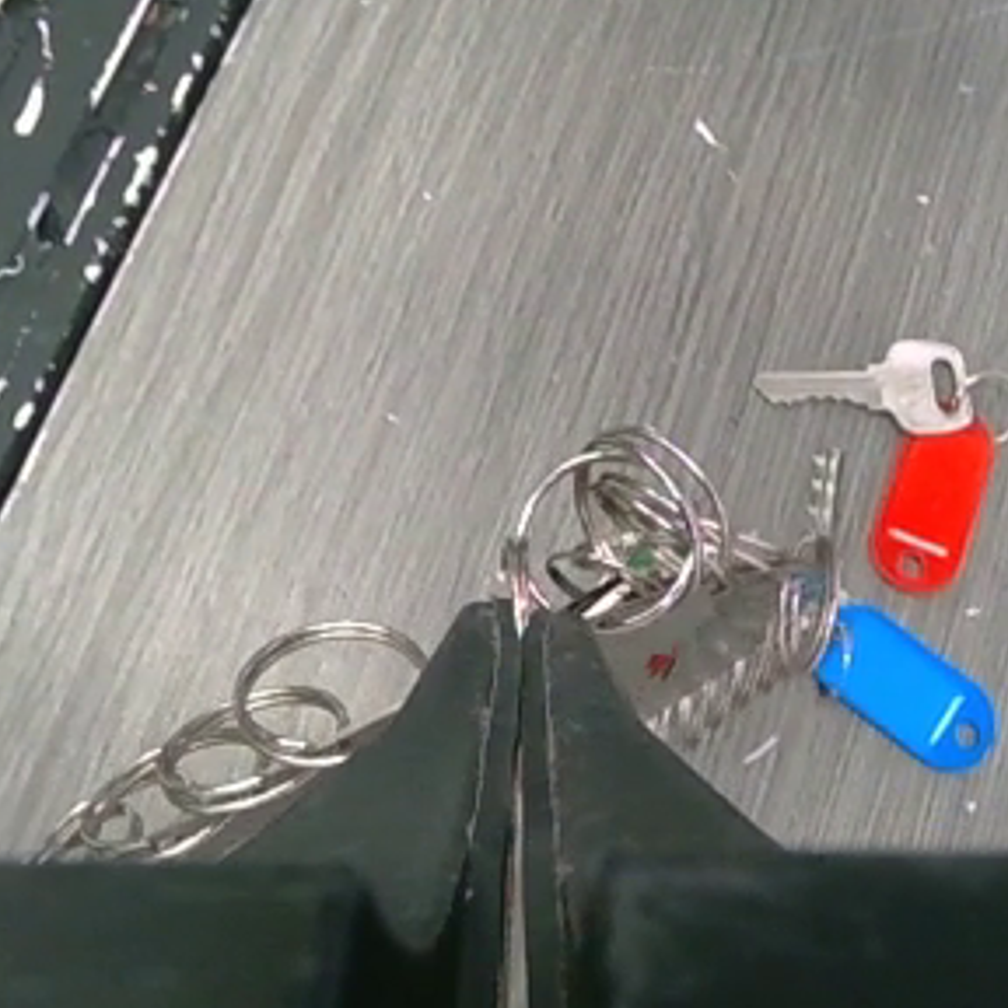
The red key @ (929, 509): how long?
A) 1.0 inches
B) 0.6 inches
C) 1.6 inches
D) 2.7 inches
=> C
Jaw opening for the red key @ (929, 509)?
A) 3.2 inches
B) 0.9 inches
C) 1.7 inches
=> B
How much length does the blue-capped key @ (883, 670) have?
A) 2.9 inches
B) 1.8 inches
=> B
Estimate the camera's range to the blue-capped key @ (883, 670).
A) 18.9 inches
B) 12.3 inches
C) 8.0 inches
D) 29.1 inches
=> B
